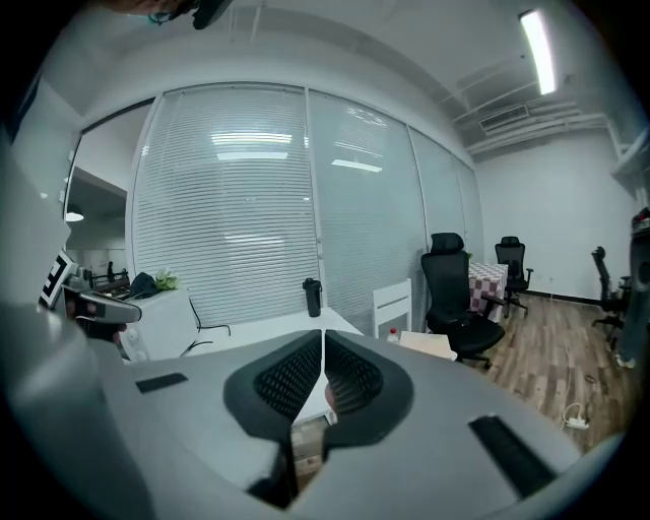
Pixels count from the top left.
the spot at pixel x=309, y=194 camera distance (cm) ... 89.4
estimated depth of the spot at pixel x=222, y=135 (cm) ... 66.9
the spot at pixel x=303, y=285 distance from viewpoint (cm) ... 80.4
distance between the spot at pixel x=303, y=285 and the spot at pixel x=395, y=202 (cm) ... 99.5
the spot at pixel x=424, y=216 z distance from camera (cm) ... 133.0
